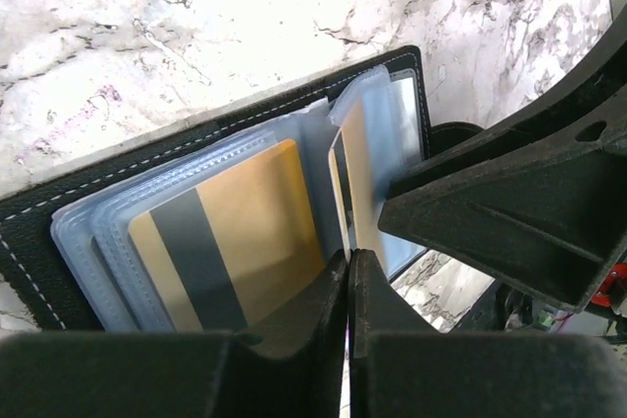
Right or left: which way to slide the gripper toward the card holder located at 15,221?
left
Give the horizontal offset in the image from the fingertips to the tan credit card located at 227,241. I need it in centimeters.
left: 3.5
